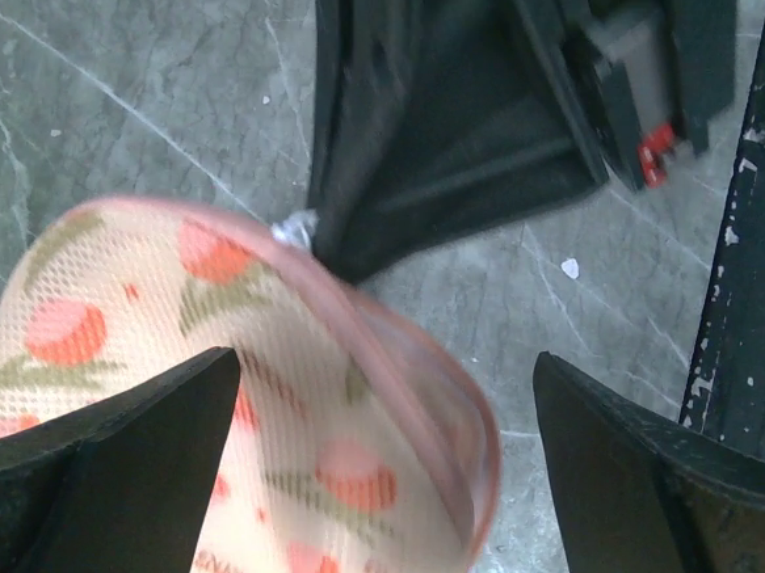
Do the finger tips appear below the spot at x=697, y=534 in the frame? no
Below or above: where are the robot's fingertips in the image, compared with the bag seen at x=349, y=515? above
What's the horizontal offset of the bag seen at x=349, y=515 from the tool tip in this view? left by 8 mm
